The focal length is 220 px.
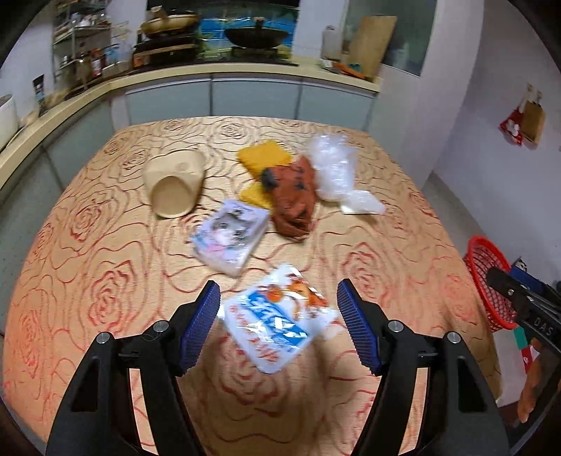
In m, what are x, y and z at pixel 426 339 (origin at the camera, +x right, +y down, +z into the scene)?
(0.061, 0.045, 0.066)

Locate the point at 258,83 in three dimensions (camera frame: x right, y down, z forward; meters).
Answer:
(-0.078, -0.573, 0.699)

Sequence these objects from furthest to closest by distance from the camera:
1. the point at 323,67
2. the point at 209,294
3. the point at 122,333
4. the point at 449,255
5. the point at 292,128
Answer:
the point at 323,67
the point at 292,128
the point at 449,255
the point at 122,333
the point at 209,294

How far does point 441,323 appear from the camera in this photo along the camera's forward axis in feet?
0.562

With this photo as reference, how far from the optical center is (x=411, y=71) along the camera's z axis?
568 millimetres

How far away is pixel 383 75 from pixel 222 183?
960 millimetres

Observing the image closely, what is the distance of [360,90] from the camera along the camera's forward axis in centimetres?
78.6

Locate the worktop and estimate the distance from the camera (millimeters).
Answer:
(403,266), 221 millimeters

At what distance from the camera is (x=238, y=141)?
0.361 metres

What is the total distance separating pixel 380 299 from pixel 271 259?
0.381 ft

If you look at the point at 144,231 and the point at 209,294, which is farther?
the point at 144,231

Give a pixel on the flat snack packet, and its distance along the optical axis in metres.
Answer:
[277,317], 0.165 metres

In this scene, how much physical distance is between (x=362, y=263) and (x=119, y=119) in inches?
38.98

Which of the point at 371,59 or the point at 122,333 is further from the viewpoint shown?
the point at 371,59

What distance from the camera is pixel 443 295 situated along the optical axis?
19.6 centimetres

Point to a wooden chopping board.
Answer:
(372, 42)

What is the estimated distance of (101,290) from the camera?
0.152 m

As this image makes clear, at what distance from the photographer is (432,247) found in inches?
9.79

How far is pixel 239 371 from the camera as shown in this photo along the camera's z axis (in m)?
0.135

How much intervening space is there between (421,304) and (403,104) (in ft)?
2.810
